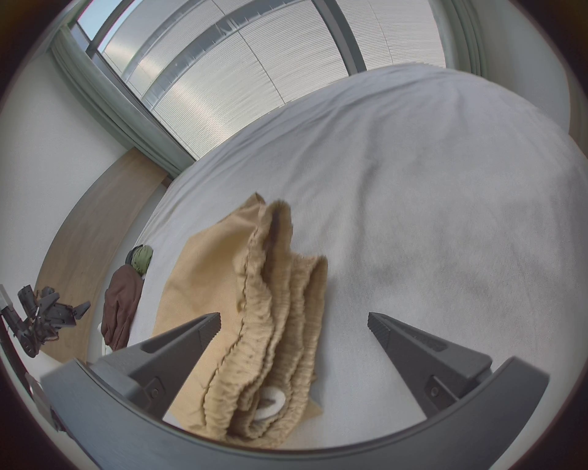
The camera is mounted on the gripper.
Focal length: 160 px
Input: Of point (176, 222) and point (372, 308), which is a longer way from the camera?
Output: I'd go with point (176, 222).
Input: How far is point (374, 169) from where the picture was taken?
Output: Its depth is about 169 millimetres.
Input: What's nearer the camera in this picture, point (374, 116) or point (192, 309)?
Output: Point (192, 309).
Input: Ranking point (325, 351) and point (394, 135) by distance from the camera, which comes out farther?
Output: That's point (394, 135).
Input: Straight-line distance, point (374, 116) to point (192, 309)?
Output: Estimated: 432 millimetres.
Input: Can you measure point (374, 169) to point (394, 135)?
Output: That's roughly 91 millimetres.
